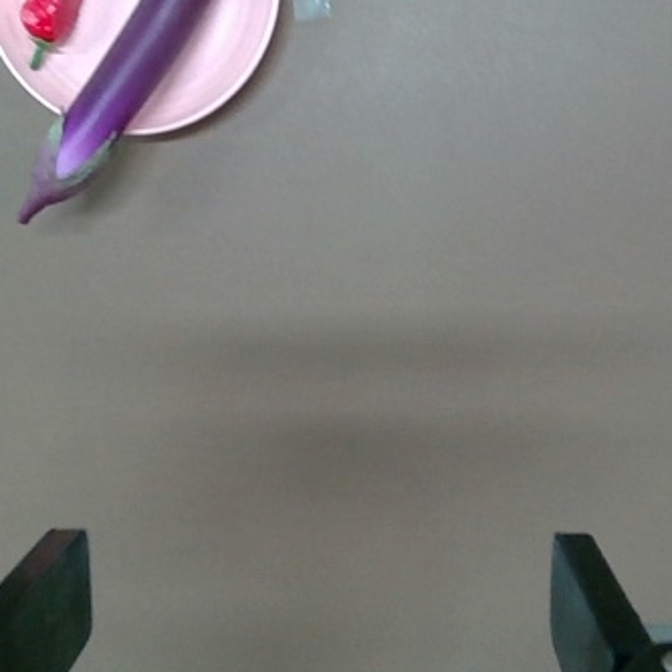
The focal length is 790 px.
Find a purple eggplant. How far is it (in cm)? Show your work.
Pixel: (146, 51)
Edges: (113, 45), (164, 74)
Size in pixels = √((164 - 113)² + (74 - 45)²) = 59 px
True size ≈ 3.5 cm
Distance from the camera = focal length × true size / size in pixels = 790 × 3.5 / 59 = 46.9 cm
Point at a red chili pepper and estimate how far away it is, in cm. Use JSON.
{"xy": [51, 7], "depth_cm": 50.8}
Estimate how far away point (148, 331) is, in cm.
56.0
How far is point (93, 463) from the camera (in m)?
0.57
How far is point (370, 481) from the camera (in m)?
0.57
